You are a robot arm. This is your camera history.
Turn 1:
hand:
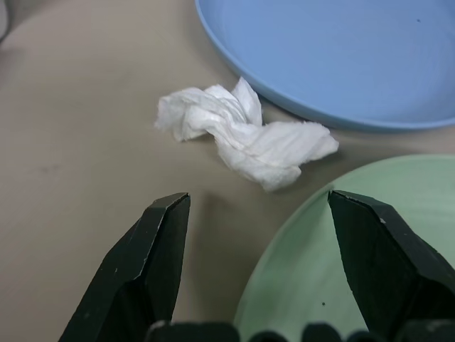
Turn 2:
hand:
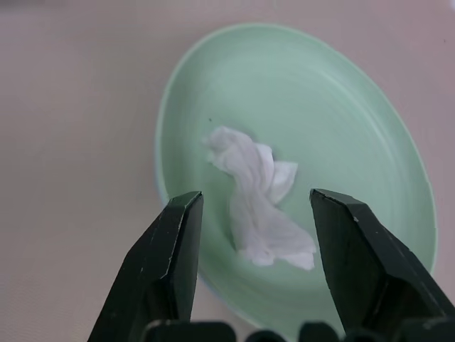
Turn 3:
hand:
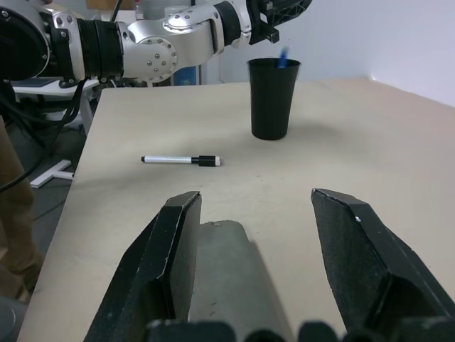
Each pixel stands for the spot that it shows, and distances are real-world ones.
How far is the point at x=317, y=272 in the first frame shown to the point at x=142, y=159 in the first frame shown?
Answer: 9.1 cm
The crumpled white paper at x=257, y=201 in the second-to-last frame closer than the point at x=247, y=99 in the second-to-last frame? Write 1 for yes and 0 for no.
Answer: 1
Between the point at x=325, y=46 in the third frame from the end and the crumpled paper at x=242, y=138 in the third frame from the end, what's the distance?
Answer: 10.8 cm
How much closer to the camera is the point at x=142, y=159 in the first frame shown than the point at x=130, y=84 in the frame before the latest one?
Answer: 3.4 cm
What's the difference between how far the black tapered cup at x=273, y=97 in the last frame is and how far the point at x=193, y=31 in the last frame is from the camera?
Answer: 9.6 cm
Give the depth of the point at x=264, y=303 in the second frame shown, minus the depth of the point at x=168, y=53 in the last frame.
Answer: -18.2 cm
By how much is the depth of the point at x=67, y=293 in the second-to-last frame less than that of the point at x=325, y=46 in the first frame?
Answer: 5.5 cm
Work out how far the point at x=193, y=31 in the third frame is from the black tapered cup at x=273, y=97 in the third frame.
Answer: 15.3 cm
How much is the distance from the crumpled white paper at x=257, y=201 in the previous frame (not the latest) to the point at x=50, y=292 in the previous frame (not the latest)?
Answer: 10.7 cm
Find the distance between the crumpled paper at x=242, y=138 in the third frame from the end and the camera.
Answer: 11.5 cm
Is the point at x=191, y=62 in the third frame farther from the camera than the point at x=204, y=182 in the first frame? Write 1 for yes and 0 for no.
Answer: 1
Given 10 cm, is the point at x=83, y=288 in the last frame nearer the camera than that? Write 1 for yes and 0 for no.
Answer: 0
